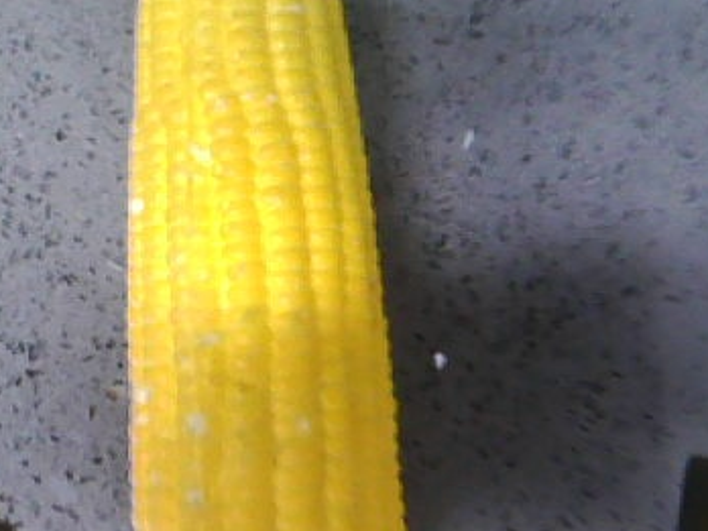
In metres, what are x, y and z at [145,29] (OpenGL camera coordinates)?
(-0.041, 0.046, -0.197)

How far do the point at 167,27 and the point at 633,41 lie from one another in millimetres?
115

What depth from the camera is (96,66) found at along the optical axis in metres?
0.226

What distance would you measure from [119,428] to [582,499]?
106 mm

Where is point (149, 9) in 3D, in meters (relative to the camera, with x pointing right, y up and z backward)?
(-0.040, 0.050, -0.196)

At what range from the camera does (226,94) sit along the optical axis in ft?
0.610

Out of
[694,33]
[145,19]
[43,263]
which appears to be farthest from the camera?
[694,33]

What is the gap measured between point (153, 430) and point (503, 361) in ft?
0.284

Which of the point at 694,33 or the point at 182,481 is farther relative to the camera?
the point at 694,33

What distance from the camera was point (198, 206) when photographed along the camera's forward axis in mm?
182

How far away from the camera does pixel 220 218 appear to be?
18.2cm

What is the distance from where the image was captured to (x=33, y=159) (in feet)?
0.728

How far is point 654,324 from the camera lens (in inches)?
9.31

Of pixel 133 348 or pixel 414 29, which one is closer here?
pixel 133 348

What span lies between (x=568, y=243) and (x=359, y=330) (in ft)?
0.236

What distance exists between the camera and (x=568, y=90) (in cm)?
24.1

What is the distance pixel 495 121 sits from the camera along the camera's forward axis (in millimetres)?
237

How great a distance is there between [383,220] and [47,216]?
0.075 meters

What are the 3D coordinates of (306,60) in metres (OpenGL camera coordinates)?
(-0.009, 0.039, -0.191)

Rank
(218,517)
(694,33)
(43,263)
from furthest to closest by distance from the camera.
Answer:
(694,33) > (43,263) > (218,517)

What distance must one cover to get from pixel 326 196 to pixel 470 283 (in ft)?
0.190

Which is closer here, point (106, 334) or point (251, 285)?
point (251, 285)

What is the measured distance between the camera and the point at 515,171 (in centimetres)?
23.6
